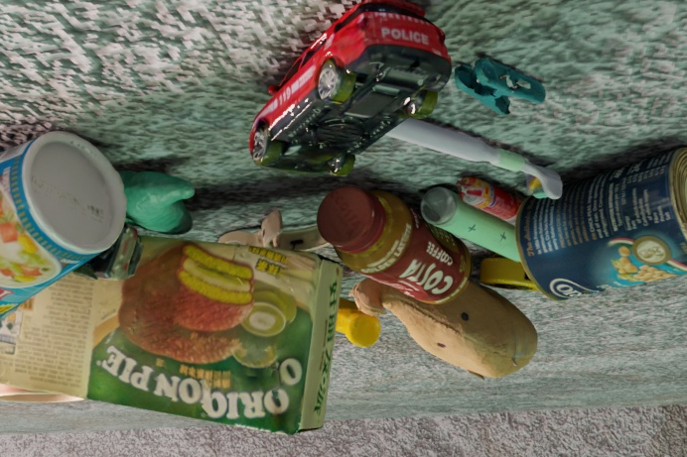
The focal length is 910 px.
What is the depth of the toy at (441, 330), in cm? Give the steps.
Edges: (362, 279), (523, 367)
Actual size ≈ 16.1 cm
Apparent size = √((523 - 362)² + (367 - 279)²) = 183 px
Distance from the camera = focal length × actual size / apparent size = 910 × 16.1 / 183 = 80.1 cm
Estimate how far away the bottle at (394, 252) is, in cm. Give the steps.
Edges: (324, 198), (459, 292)
Actual size ≈ 11.6 cm
Apparent size = √((459 - 324)² + (292 - 198)²) = 165 px
Distance from the camera = focal length × actual size / apparent size = 910 × 11.6 / 165 = 64.0 cm
